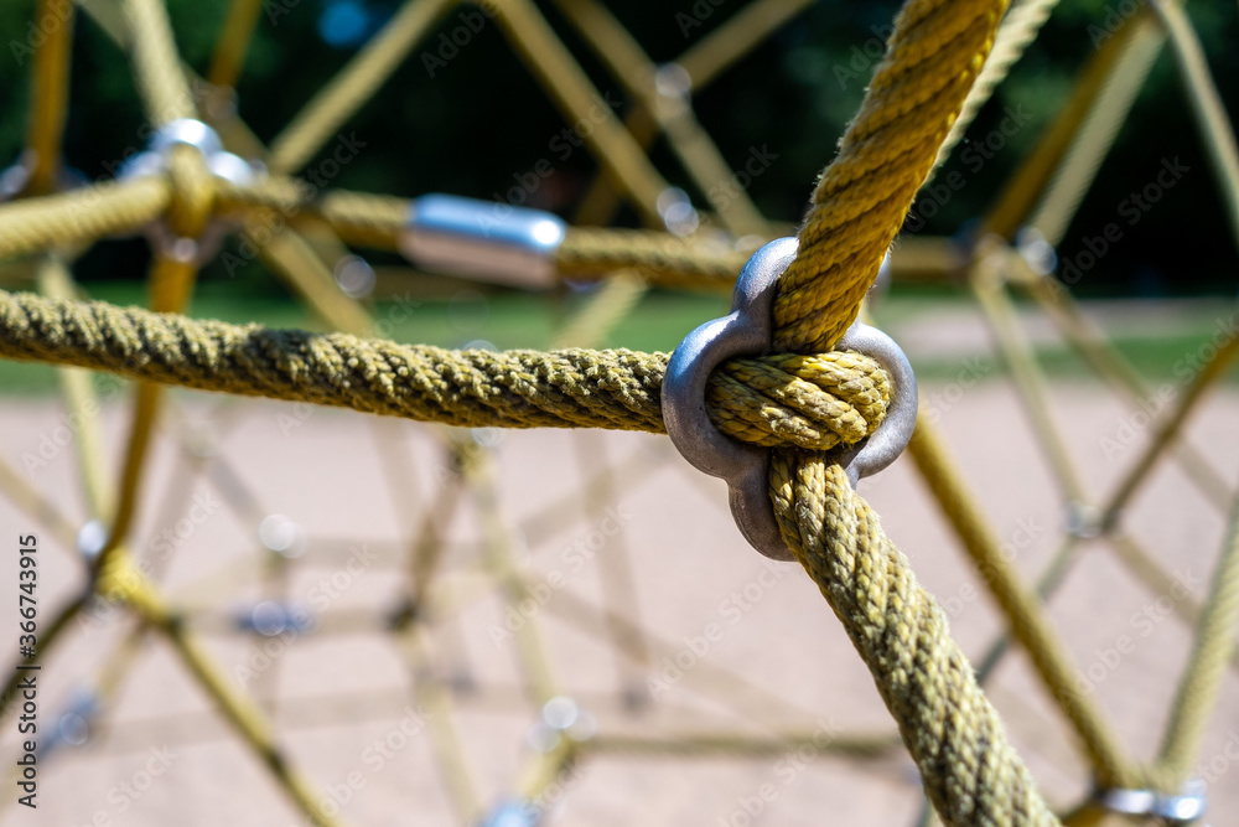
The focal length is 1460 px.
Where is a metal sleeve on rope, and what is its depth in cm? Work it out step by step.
Pixel: (483, 239)
Edges: (405, 227), (554, 252)
Size in the image = sqrt((554 - 405)^2 + (252 - 227)^2) = 151 px
True size: about 5.9 cm
Depth = focal length * true size / size in the image = 1460 * 5.9 / 151 = 57.0 cm
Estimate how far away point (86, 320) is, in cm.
36.8
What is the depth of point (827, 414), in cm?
31.0
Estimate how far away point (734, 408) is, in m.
0.306
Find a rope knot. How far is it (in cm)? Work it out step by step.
Pixel: (799, 399)
Edges: (706, 402), (890, 396)
Size in the image = sqrt((890 - 706)^2 + (402 - 396)^2) = 184 px
True size: about 3.9 cm
Depth = focal length * true size / size in the image = 1460 * 3.9 / 184 = 30.9 cm
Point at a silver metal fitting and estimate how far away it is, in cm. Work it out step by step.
Pixel: (757, 342)
Edges: (750, 258), (792, 558)
Size in the image = sqrt((792 - 750)^2 + (558 - 258)^2) = 303 px
True size: about 6.5 cm
Depth = focal length * true size / size in the image = 1460 * 6.5 / 303 = 31.3 cm
